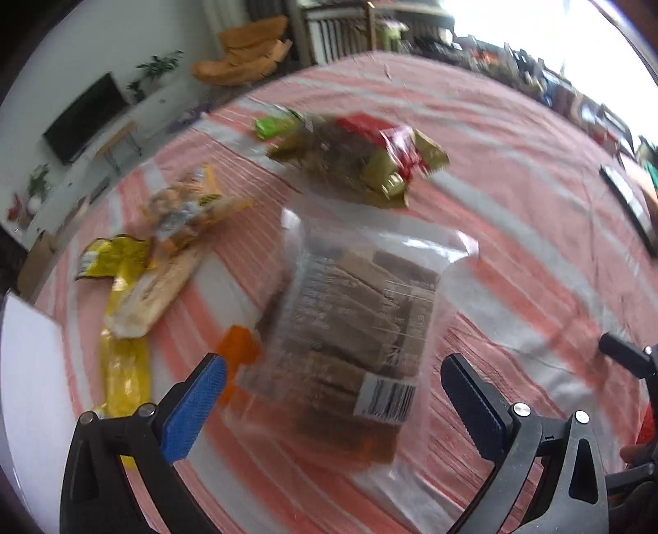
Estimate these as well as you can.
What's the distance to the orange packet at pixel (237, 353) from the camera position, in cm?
13.5
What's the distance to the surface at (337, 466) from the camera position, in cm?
10.8
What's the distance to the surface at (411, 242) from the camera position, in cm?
12.3
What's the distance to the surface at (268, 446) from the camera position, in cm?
11.7
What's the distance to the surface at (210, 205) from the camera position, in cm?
17.4
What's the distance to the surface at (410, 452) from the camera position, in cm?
10.7
